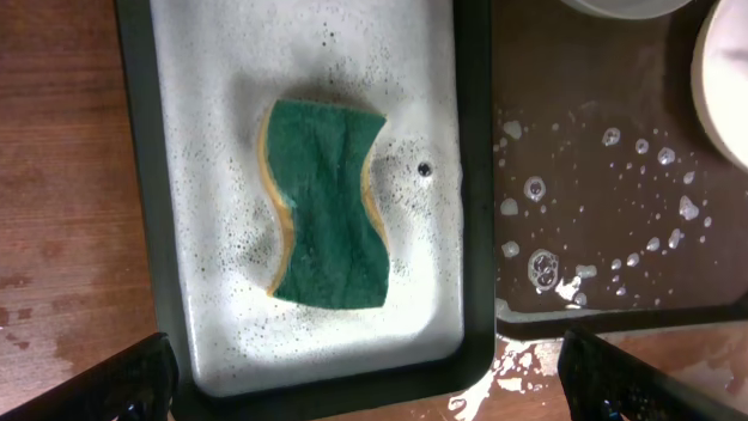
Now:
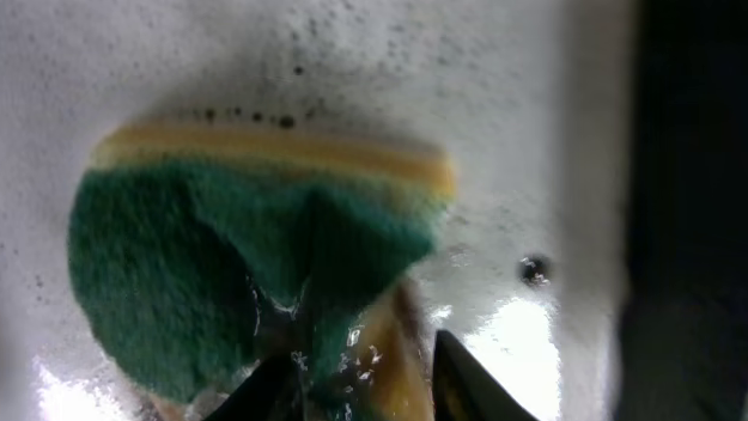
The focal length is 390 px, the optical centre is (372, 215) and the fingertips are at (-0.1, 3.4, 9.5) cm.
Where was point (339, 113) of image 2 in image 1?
[345, 99]
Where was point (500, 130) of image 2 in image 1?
[409, 108]
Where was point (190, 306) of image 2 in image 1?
[309, 162]
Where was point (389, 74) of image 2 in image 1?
[366, 84]
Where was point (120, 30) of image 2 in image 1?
[270, 66]
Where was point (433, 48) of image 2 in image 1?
[382, 75]
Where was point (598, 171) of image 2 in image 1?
[448, 127]
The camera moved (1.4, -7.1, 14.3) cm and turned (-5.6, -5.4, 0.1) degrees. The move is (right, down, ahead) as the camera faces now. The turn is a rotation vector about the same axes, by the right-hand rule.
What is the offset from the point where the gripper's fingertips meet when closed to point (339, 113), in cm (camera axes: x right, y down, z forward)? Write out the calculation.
Same point in image 1: (345, 99)
Lens distortion: small
With the camera's turn undone = (345, 99) rotated by (5.6, 5.4, -0.1) degrees = (381, 56)
Parallax in y = 56 − 113 = -57 px
Pixels from centre = 56 − 215 = -159 px
Depth = (focal length × move down − pixels from centre × move ahead) / parallax = (390 × (-7.1) − (-159) × 14.3) / (-57) = (-2769 − (-2273.7)) / (-57) = -495.3 / (-57) = 8.7 cm
Right of the camera = (x − centre x) × depth / focal length = (339 − 372) × 8.7 / 390 = -0.7 cm
Down from the camera = (y − centre y) × depth / focal length = (113 − 215) × 8.7 / 390 = -2.3 cm
From the fingertips = (right, down, depth) − fingertips = (-0.7, -2.3, 8.7) − (-0.1, 3.4, 9.5) = (-0.6, -5.7, -0.8) cm
If I closed now, would that point be between the fingertips? no
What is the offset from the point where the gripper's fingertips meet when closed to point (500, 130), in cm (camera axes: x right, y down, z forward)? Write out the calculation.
Same point in image 1: (409, 108)
Lens distortion: small
With the camera's turn undone = (409, 108) rotated by (5.6, 5.4, -0.1) degrees = (448, 64)
Parallax in y = 64 − 130 = -66 px
Pixels from centre = 64 − 215 = -151 px
Depth = (focal length × move down − pixels from centre × move ahead) / parallax = (390 × (-7.1) − (-151) × 14.3) / (-66) = (-2769 − (-2159.3)) / (-66) = -609.7 / (-66) = 9.2 cm
Right of the camera = (x − centre x) × depth / focal length = (500 − 372) × 9.2 / 390 = 3.0 cm
Down from the camera = (y − centre y) × depth / focal length = (130 − 215) × 9.2 / 390 = -2.0 cm
From the fingertips = (right, down, depth) − fingertips = (3.0, -2.0, 9.2) − (-0.1, 3.4, 9.5) = (3.1, -5.4, -0.3) cm
If I closed now, would that point be between the fingertips? no
